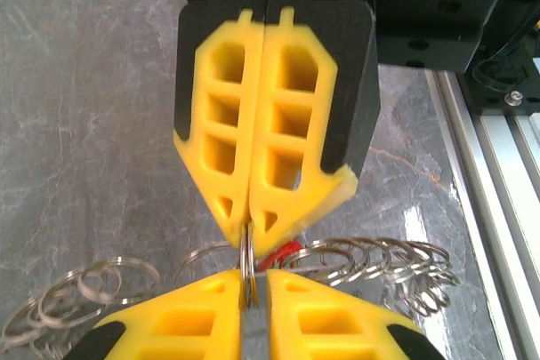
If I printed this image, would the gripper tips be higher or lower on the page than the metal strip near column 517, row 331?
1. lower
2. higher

2

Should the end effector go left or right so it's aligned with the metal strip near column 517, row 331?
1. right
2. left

1

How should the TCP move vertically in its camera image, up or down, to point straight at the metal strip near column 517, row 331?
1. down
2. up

1

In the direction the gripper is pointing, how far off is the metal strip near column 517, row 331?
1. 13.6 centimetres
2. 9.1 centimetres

2

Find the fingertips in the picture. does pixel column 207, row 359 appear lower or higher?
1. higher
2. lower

2

